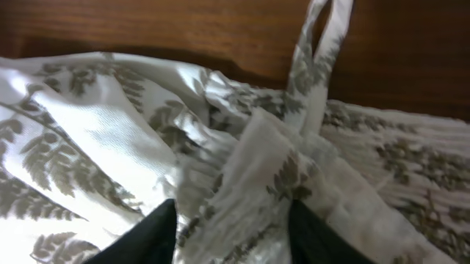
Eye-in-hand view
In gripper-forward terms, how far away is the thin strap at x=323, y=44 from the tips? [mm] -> 64
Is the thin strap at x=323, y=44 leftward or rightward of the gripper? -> right
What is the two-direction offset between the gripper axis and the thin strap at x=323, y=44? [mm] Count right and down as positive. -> 48, -61
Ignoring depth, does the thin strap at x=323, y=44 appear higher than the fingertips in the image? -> yes
